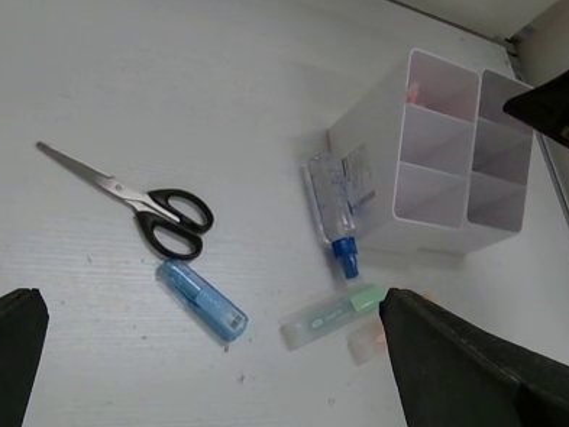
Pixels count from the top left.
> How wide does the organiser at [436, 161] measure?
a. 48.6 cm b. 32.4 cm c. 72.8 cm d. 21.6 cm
d
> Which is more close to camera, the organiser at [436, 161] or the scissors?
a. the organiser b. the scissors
b
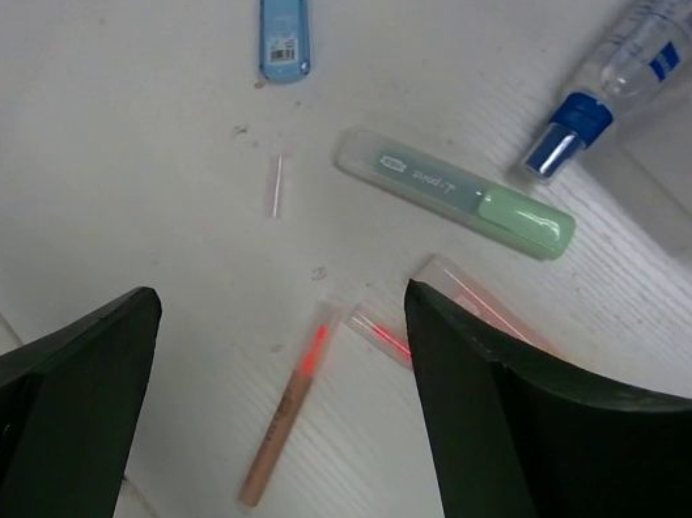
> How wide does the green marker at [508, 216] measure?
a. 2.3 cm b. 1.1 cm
a
